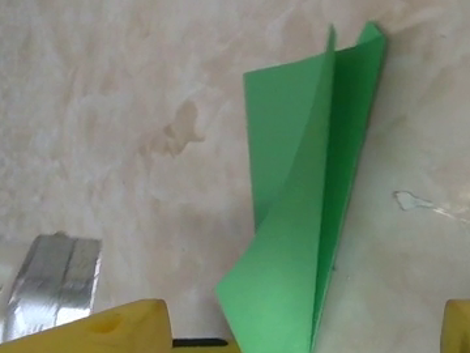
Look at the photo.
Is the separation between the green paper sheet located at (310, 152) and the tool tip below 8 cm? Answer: no
